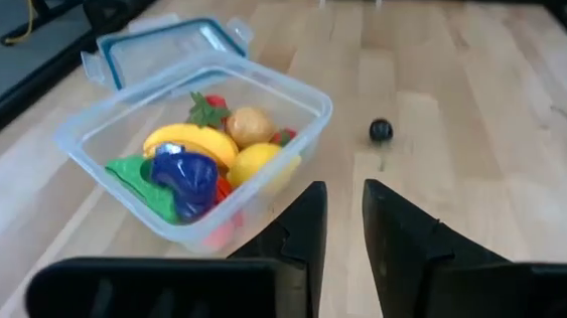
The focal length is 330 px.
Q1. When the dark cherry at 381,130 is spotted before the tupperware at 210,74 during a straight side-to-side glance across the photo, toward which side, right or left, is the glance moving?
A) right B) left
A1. B) left

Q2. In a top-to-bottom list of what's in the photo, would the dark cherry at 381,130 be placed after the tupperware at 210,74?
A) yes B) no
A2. A) yes

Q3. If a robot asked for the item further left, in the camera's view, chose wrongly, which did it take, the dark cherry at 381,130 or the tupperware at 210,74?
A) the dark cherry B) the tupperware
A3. A) the dark cherry

